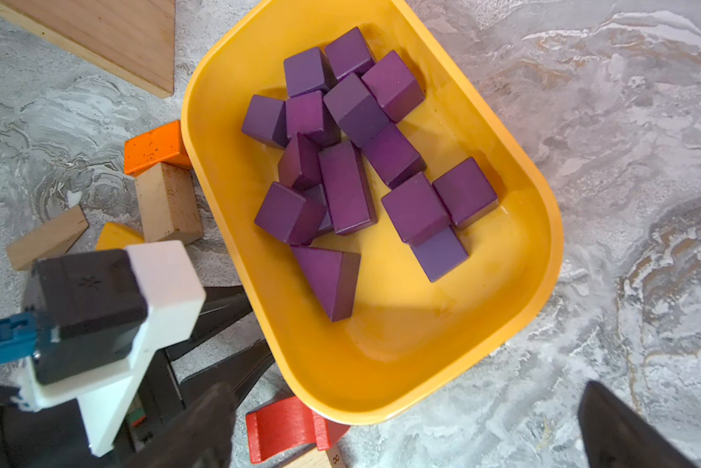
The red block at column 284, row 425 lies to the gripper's left.
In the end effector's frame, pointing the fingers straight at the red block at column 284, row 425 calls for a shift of 0.078 m left and 0.138 m down.
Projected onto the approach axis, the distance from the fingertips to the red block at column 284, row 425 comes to 0.084 m.
